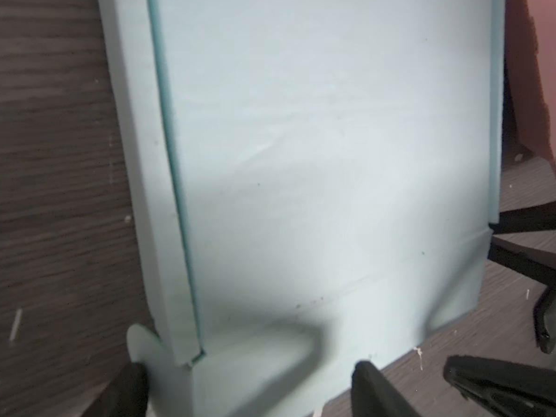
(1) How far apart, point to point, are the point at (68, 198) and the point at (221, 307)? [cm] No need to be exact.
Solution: The distance is about 6 centimetres.
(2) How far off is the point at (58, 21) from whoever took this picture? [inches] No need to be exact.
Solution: About 3 inches.
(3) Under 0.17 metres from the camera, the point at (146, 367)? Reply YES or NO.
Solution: YES.
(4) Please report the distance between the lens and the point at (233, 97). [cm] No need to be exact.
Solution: The depth is 7 centimetres.
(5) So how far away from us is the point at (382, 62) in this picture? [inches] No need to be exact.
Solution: Depth: 4 inches.
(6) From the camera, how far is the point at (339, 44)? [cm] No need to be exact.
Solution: Its depth is about 9 centimetres.
